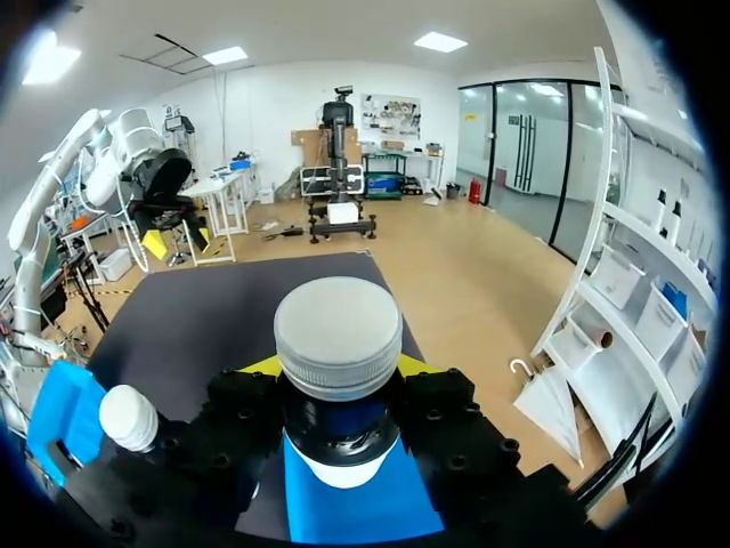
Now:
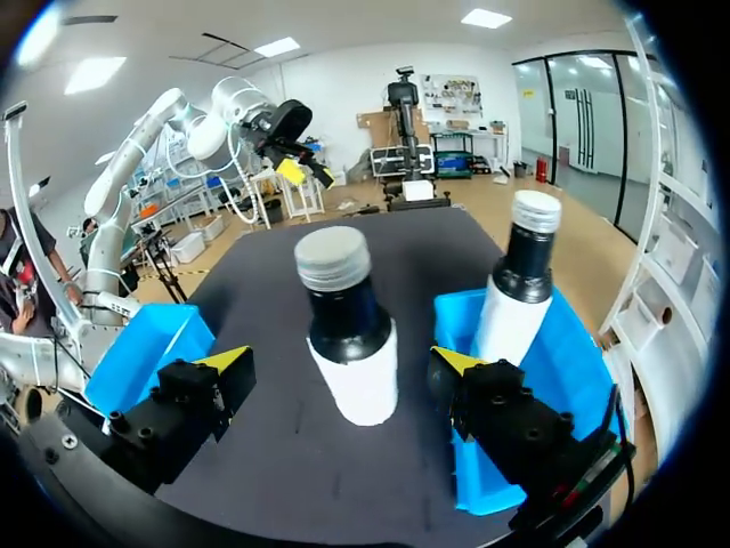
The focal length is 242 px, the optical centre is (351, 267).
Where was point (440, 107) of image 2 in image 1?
[377, 128]
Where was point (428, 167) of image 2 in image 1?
[357, 187]
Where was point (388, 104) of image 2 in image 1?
[322, 123]
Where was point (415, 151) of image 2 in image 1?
[343, 173]
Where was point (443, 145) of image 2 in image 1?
[375, 166]
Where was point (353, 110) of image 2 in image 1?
[289, 125]
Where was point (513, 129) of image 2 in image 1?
[450, 151]
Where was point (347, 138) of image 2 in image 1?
[279, 155]
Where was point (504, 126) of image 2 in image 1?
[440, 148]
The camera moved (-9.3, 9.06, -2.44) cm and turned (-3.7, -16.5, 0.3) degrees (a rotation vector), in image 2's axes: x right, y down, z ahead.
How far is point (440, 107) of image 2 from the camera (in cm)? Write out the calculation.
In image 1: (377, 128)
Lens distortion: too large to triangulate
Depth ≈ 338.5 cm
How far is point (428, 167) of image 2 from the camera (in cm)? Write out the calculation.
In image 1: (357, 187)
Lens distortion: too large to triangulate
Depth ≈ 331.4 cm
